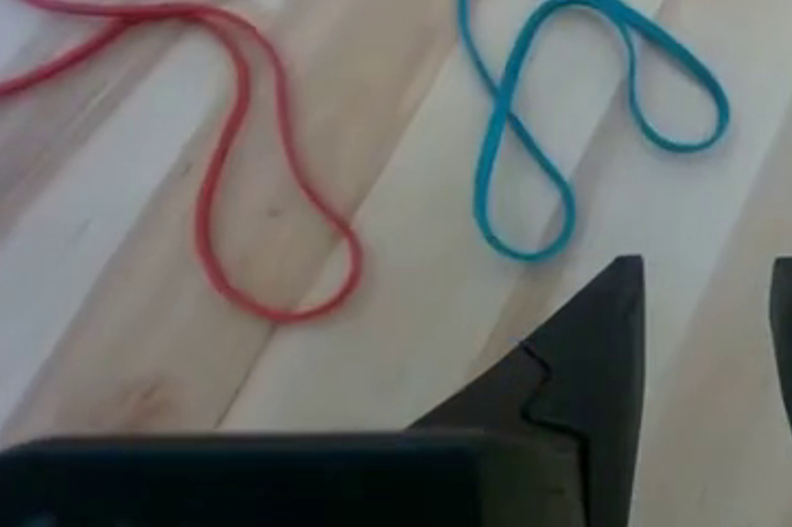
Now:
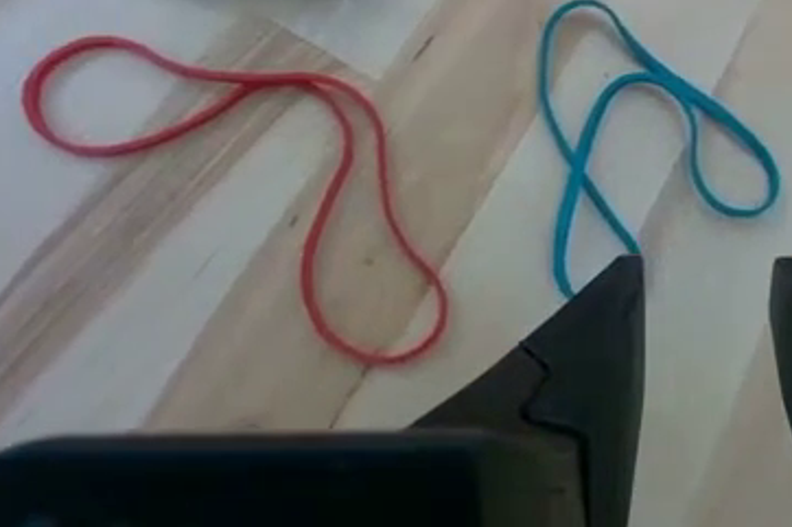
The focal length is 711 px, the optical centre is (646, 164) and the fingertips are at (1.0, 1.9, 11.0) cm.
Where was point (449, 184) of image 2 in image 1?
[359, 126]
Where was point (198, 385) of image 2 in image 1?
[88, 354]
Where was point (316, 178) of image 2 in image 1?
[209, 122]
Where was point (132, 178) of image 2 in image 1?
out of view
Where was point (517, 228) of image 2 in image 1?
[436, 170]
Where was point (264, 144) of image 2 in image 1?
[148, 85]
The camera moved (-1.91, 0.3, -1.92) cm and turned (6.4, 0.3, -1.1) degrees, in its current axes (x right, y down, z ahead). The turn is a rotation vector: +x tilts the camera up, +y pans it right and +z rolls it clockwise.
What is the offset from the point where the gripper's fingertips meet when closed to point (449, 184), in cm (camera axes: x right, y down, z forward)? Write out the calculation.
Match in image 1: (359, 126)
Lens distortion: small
Without the rotation = (359, 126) rotated by (-6.4, -0.3, 1.1) degrees = (355, 200)
Disparity in x = 355 - 449 = -94 px
Pixels from centre = 355 - 646 = -291 px
Depth = (focal length * move right - pixels from centre * move ahead) / disparity = (711 * (-1.91) - (-291) * (-1.92)) / (-94) = (-1358.01 - 558.72) / (-94) = -1916.73 / (-94) = 20.4 cm
Right of the camera = (x - centre x) * depth / focal length = (449 - 646) * 20.4 / 711 = -5.7 cm
Down from the camera = (y - centre y) * depth / focal length = (184 - 164) * 20.4 / 711 = 0.6 cm
From the fingertips = (right, down, depth) - fingertips = (-5.7, 0.6, 20.4) - (1.0, 1.9, 11.0) = (-6.7, -1.3, 9.4) cm
Between the fingers? no
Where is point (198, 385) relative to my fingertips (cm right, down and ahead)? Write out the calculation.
Match in image 1: (88, 354)
Lens distortion: small
Without the rotation = (88, 354) rotated by (-6.4, -0.3, 1.1) degrees = (57, 432)
Disparity in x = 57 - 198 = -141 px
Pixels from centre = 57 - 646 = -589 px
Depth = (focal length * move right - pixels from centre * move ahead) / disparity = (711 * (-1.91) - (-589) * (-1.92)) / (-141) = (-1358.01 - 1130.88) / (-141) = -2488.89 / (-141) = 17.7 cm
Right of the camera ~ -11.3 cm
Down from the camera ~ 5.6 cm
From the fingertips = (right, down, depth) - fingertips = (-11.3, 5.6, 17.7) - (1.0, 1.9, 11.0) = (-12.3, 3.7, 6.7) cm
Between the fingers? no
